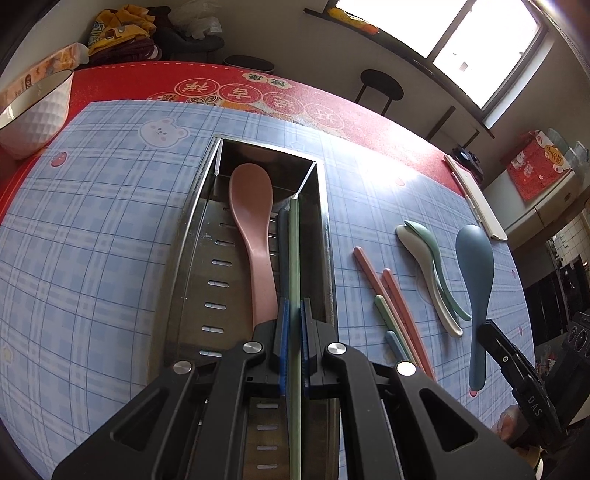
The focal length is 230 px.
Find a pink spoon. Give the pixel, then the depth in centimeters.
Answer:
[251,222], 16.8 centimeters

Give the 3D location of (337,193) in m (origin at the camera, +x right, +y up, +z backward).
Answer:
(0.049, 0.057, -0.240)

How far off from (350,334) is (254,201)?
12.9 centimetres

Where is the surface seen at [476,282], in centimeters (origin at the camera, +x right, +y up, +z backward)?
(15.0, -3.0, -13.9)

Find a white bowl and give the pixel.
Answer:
(33, 115)

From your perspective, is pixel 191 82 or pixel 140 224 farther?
pixel 191 82

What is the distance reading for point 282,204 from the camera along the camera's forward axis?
0.664ft

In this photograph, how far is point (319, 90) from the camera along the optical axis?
1.333 feet

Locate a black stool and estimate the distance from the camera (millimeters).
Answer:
[380,87], 894 millimeters

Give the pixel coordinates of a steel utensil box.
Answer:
(192, 236)

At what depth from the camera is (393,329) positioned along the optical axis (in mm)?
174

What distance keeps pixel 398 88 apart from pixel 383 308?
1196 mm

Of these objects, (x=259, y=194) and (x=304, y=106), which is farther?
(x=304, y=106)

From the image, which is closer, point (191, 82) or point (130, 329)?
point (130, 329)

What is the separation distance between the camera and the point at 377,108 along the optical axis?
104.1 cm

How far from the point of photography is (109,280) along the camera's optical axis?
11.9 centimetres

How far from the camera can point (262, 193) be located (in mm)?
179

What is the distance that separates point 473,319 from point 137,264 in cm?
27.0

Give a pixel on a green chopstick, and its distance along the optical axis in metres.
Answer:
(294, 251), 0.146 metres

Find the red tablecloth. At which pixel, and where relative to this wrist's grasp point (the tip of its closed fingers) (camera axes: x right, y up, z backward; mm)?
(155,81), offset (-232, 310, -122)

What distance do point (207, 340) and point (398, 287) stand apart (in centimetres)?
16.9

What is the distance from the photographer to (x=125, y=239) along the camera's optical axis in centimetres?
13.7

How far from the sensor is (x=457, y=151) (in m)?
1.037
